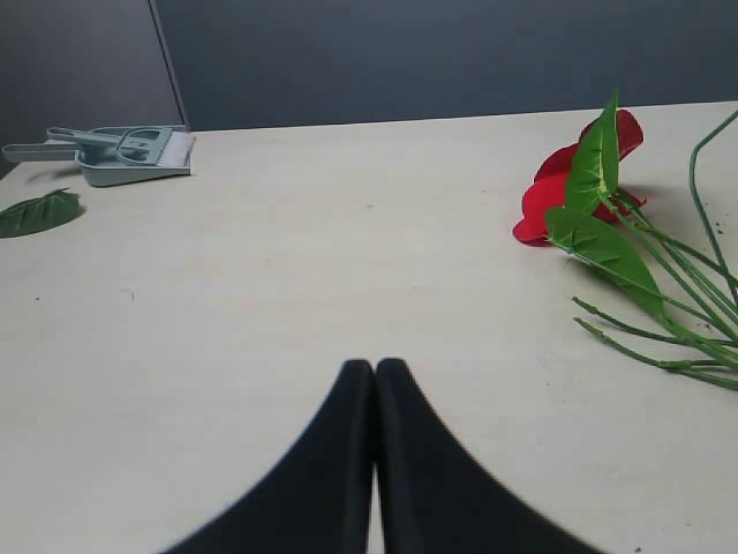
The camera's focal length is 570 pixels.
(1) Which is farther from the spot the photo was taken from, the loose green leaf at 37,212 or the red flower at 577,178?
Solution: The loose green leaf.
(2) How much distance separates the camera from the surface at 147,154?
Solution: 58 centimetres.
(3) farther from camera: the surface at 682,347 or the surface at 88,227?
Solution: The surface at 88,227.
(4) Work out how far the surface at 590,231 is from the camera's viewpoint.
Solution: 38 centimetres.
